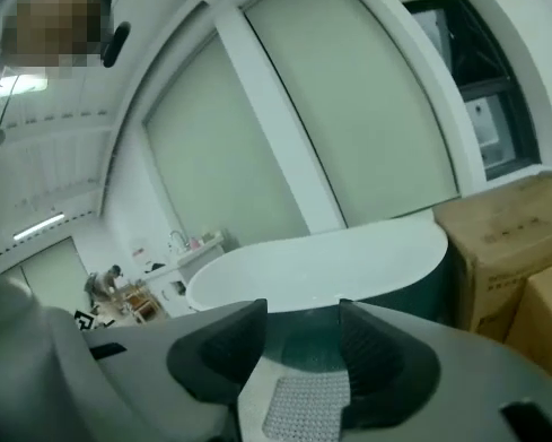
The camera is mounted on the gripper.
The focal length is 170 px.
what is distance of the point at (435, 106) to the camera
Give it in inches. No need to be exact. Close to 25in.
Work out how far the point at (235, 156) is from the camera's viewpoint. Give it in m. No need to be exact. Somewhere near 1.39m.
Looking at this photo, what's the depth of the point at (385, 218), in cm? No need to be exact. Close to 102cm.
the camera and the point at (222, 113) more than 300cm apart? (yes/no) no
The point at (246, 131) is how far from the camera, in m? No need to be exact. Roughly 1.27m.
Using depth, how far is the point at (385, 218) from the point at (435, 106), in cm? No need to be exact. My estimate is 81cm.
